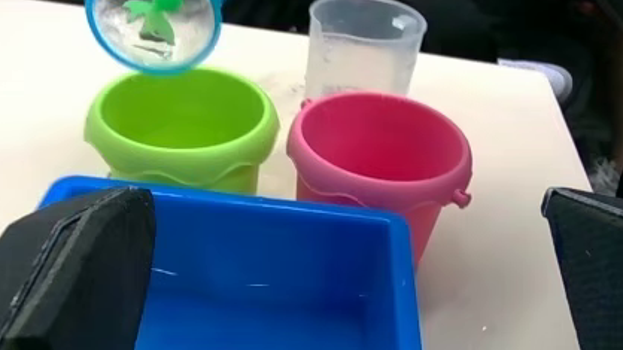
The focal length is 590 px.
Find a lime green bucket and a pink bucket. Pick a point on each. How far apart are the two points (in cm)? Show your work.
Lime green bucket: pixel (195, 128), depth ≈ 40.0 cm
Pink bucket: pixel (377, 151), depth ≈ 39.7 cm
Gap in the image plane ≈ 12.4 cm
Depth gap = 40.0 − 39.7 = 0.3 cm
Straight-line distance = √(gap in the image plane² + depth gap²) = √(12.4² + 0.3²) = 12.4 cm
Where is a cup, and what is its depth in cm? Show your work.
Location: (380, 51)
Opposite edges: (309, 46), (419, 46)
Apparent size = 419 − 309 = 110 px
True size ≈ 7.7 cm
Distance = focal length × true size ÷ apparent size = 590 × 7.7 ÷ 110 = 41.3 cm
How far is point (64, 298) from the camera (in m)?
0.063
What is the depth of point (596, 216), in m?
0.084
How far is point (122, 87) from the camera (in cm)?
35.5
